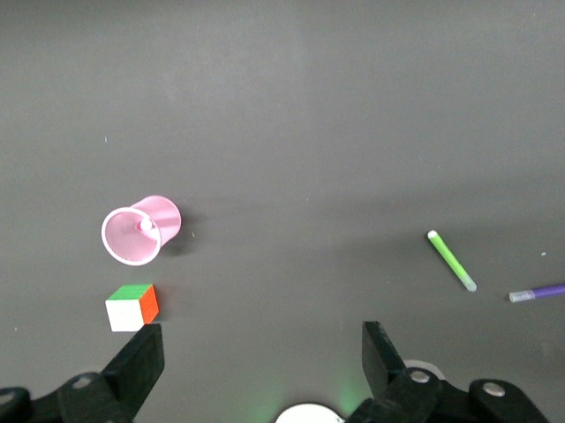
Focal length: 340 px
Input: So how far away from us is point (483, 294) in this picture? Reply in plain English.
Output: The range from the camera to point (483, 294) is 23.3 in.
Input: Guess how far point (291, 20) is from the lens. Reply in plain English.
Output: The depth at point (291, 20) is 19.4 in.
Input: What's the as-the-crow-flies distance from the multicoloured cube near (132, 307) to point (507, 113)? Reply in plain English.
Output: The direct distance between the multicoloured cube near (132, 307) and point (507, 113) works out to 26.5 in.
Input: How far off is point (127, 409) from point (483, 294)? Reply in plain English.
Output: Measured point to point, point (483, 294) and point (127, 409) are 24.5 in apart.
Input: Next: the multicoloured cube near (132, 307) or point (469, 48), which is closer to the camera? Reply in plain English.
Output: From the camera's viewpoint, the closer of the multicoloured cube near (132, 307) and point (469, 48) is point (469, 48).
